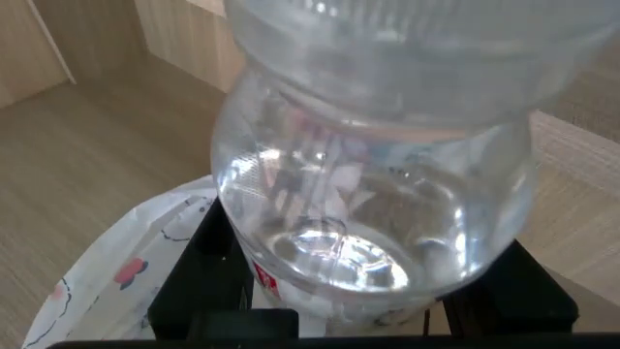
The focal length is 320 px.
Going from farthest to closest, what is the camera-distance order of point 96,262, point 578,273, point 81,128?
point 81,128 → point 578,273 → point 96,262

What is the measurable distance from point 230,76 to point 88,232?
0.291 m

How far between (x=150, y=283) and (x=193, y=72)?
0.370 metres

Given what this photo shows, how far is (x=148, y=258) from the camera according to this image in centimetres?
31.7

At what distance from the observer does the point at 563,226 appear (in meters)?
0.342

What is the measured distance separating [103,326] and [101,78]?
1.449 feet

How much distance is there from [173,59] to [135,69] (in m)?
0.079

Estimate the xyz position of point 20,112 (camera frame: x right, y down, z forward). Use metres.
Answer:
(-0.443, -0.092, 0.474)

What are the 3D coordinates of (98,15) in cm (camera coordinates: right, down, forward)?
(-34.2, -25.4, 49.9)

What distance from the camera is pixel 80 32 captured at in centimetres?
49.3

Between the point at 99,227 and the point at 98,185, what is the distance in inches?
2.57

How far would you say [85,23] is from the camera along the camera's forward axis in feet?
1.613

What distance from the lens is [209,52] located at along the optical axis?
489mm

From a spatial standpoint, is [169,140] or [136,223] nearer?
[136,223]

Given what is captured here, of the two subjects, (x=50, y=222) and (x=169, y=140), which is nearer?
(x=50, y=222)

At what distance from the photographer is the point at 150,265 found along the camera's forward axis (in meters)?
0.317

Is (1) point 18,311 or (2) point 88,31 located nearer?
(1) point 18,311

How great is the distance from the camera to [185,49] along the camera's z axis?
0.519m

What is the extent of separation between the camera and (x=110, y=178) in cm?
41.7

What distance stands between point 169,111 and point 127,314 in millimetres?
324

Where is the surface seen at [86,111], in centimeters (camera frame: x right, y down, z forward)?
(-35.4, -9.8, 49.0)

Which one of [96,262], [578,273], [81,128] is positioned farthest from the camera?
[81,128]

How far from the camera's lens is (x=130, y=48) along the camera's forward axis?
0.568 m
